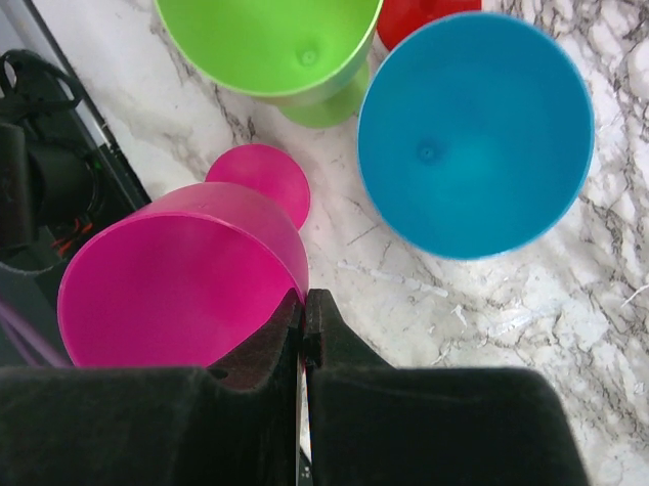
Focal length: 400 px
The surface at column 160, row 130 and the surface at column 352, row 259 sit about 182 mm from each other.
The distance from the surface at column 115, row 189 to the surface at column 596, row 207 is 372 mm.
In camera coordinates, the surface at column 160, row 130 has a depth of 315 mm.
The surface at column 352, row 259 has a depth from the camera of 320 mm.
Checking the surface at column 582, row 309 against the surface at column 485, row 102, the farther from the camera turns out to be the surface at column 582, row 309.
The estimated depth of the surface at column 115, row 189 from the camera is 321 mm.
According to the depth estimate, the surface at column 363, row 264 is 320 mm from the camera.
